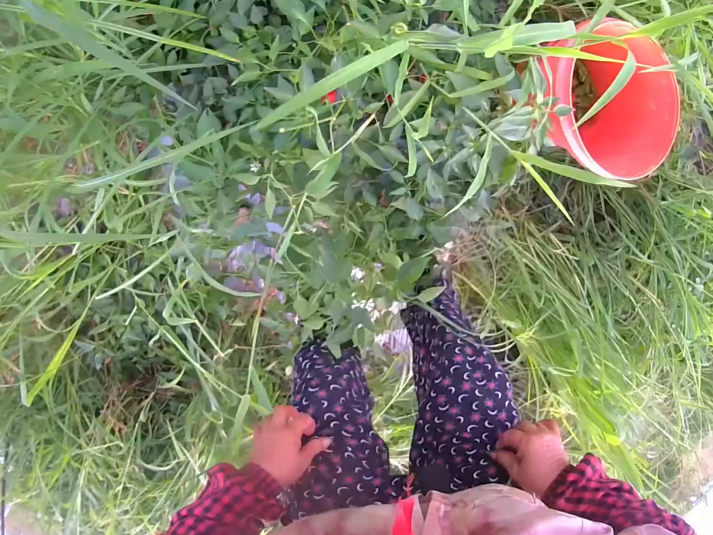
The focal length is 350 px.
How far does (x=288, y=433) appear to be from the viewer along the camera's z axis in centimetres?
40.0

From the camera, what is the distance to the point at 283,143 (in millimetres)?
535

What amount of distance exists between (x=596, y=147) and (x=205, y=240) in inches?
37.62

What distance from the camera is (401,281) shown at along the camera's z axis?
1.694ft

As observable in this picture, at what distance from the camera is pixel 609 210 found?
0.757m

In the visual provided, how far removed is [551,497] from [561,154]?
0.826m

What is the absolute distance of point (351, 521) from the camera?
218 mm

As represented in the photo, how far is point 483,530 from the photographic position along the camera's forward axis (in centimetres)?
17.4

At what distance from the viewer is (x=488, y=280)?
74.2 cm

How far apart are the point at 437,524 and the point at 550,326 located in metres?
0.626

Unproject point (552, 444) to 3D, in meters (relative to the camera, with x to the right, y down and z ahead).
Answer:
(0.246, 0.224, 0.341)

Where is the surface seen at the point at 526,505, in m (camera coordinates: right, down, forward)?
(0.124, 0.175, 0.186)

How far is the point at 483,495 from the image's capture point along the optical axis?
8.84 inches

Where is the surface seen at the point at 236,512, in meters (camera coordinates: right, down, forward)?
(-0.130, 0.271, 0.294)

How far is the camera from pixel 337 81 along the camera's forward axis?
289mm
